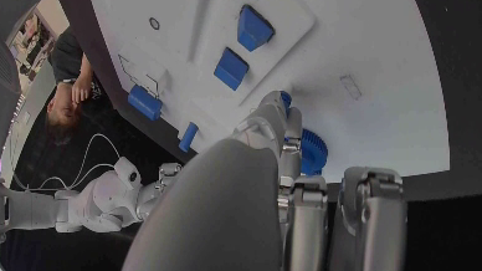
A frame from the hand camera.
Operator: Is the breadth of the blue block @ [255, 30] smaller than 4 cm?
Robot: Yes
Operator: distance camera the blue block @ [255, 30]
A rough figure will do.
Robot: Approximately 0.09 m.
